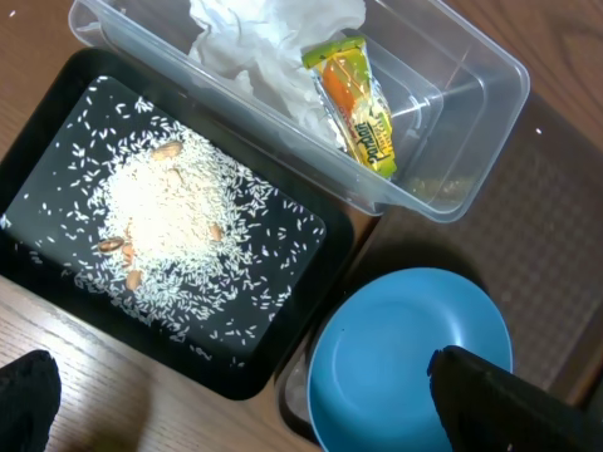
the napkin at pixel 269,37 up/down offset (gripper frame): 0.066 metres up.
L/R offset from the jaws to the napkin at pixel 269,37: 0.022 metres to the right.
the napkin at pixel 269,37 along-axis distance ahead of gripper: 0.284 metres.
